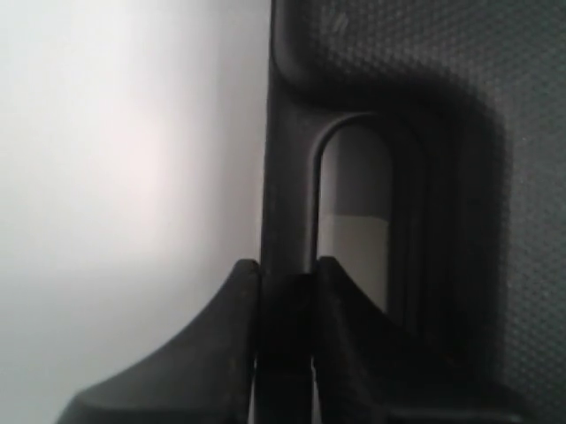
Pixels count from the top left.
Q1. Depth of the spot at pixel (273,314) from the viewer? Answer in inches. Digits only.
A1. 4.2

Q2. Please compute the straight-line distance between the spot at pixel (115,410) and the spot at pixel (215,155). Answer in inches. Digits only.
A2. 3.9

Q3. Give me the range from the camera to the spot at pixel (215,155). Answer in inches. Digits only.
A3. 5.6

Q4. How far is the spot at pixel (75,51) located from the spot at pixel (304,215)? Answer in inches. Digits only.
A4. 3.7

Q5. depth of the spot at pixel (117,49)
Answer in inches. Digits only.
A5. 5.5

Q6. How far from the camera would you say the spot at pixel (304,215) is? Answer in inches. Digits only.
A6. 4.2

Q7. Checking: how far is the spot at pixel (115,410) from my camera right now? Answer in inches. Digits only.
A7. 2.0

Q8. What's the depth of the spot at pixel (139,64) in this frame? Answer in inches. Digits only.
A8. 5.5

